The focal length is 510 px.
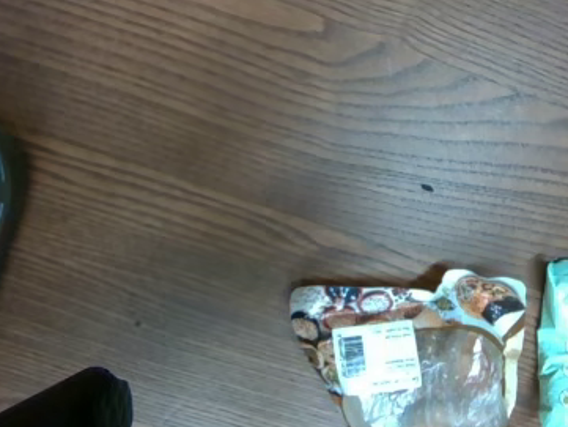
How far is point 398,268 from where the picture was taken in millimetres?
331

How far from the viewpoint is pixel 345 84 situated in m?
0.321

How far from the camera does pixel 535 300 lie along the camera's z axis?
0.327m

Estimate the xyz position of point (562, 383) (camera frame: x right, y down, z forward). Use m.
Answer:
(0.182, 0.112, 0.308)

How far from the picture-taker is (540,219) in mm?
321

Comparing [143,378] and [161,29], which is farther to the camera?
[143,378]

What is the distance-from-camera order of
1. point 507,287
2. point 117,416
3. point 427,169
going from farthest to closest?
point 427,169
point 507,287
point 117,416

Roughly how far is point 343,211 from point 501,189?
0.346 ft

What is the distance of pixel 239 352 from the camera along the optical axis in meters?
0.344

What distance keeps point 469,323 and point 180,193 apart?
198mm

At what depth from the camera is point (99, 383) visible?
0.097 metres

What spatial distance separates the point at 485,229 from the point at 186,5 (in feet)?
0.769

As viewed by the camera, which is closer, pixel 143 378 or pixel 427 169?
pixel 427 169

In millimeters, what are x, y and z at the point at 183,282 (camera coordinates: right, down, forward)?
(-63, 44, 341)

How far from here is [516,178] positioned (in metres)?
0.319

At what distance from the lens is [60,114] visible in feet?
1.098

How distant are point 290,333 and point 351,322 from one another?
0.172 feet

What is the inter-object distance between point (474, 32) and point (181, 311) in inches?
10.20

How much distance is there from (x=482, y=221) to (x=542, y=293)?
0.220 ft

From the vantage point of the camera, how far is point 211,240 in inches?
13.27

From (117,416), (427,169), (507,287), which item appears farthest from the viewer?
(427,169)

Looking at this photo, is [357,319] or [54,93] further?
[54,93]

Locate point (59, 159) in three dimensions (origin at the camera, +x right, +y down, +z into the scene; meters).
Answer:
(-0.135, -0.033, 0.338)
